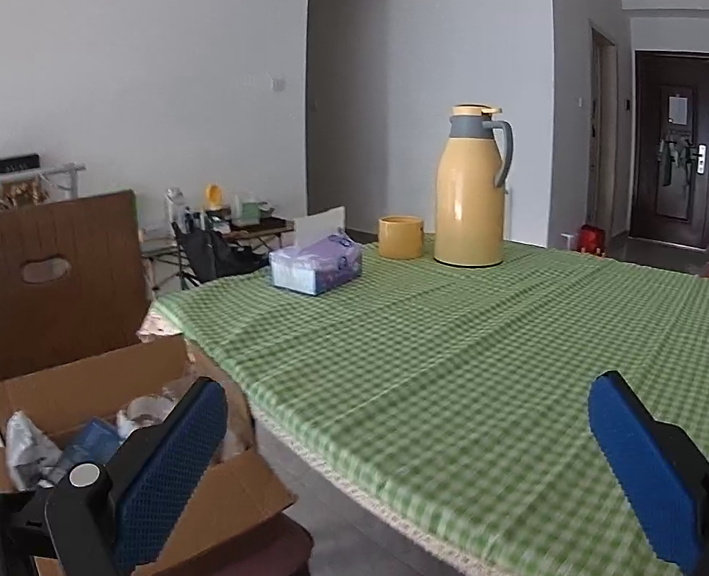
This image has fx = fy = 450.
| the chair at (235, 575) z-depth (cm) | 48.6 |
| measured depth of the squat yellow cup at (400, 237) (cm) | 90.9 |
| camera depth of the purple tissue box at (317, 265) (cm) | 71.4 |
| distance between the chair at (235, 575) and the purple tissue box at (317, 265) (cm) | 47.7 |
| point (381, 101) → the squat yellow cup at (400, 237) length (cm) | 327.5 |
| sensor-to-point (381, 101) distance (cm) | 379.0 |
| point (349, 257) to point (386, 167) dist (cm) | 333.2 |
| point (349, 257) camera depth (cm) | 76.6 |
